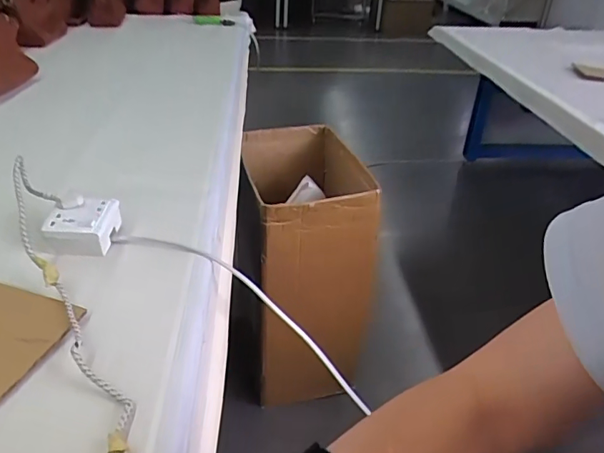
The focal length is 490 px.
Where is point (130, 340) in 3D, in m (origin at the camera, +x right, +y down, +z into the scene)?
(-0.253, 0.168, 0.714)

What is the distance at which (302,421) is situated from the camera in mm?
1544

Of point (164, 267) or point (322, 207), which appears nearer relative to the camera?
point (164, 267)

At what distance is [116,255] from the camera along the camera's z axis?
2.317 feet

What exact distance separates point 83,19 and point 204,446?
2.172 m

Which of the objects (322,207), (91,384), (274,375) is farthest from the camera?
(274,375)

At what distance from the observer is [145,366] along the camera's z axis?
28.45 inches

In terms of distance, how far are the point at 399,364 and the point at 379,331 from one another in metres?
0.193

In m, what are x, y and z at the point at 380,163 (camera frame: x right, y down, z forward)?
(0.437, -0.354, 2.781)

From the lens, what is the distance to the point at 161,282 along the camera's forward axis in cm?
71.5

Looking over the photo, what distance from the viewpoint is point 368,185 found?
150.3 centimetres

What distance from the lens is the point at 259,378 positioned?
4.947 ft

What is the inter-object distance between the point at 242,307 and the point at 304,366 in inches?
9.94

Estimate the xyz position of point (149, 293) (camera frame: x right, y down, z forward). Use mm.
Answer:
(-224, 98, 713)

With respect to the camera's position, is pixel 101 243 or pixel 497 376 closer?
pixel 497 376

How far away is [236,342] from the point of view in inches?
57.25

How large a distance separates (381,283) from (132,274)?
2.884ft

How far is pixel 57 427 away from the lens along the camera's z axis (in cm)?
46.6

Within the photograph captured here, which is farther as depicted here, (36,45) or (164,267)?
(36,45)

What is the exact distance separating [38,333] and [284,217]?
2.140ft

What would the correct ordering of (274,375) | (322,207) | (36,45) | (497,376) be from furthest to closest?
(36,45)
(274,375)
(322,207)
(497,376)

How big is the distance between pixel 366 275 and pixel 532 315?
1097mm

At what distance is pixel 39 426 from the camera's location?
1.522ft
